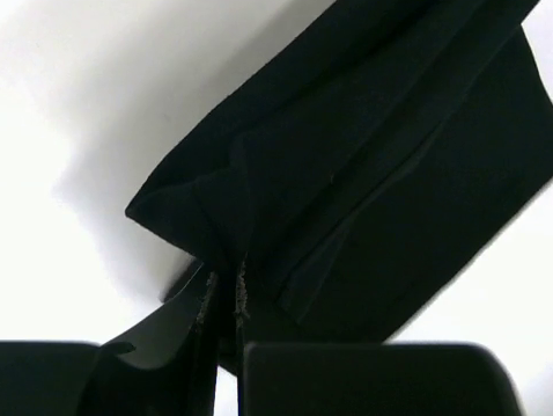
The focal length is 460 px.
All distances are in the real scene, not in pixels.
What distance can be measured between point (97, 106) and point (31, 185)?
0.061 m

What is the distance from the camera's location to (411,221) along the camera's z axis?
0.331 m

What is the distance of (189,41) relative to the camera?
0.279m

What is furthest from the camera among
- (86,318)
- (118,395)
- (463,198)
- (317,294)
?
(463,198)

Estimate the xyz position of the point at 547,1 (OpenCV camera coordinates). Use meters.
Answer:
(0.211, -0.160, 0.365)

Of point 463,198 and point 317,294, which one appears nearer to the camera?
point 317,294

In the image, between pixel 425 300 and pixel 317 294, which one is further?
pixel 425 300

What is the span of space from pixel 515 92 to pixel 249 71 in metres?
0.207

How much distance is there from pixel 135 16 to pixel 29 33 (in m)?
0.061

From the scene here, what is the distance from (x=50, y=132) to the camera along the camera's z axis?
0.258 metres

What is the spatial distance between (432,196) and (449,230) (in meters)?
0.032

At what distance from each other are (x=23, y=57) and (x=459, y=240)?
320 mm

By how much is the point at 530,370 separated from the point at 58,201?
0.399 metres

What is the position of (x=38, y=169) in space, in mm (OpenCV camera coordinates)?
(-140, -22, 258)

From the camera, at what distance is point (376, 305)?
0.333m

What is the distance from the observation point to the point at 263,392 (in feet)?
0.104

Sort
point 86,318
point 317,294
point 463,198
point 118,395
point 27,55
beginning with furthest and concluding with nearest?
point 463,198, point 317,294, point 86,318, point 27,55, point 118,395

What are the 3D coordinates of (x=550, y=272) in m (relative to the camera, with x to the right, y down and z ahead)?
(0.229, 0.055, 0.394)

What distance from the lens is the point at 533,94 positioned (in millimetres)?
361

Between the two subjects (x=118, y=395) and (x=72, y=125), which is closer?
(x=118, y=395)

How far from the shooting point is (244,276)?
12.2cm

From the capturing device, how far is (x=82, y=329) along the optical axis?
0.275 metres

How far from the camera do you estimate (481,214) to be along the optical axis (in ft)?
1.168
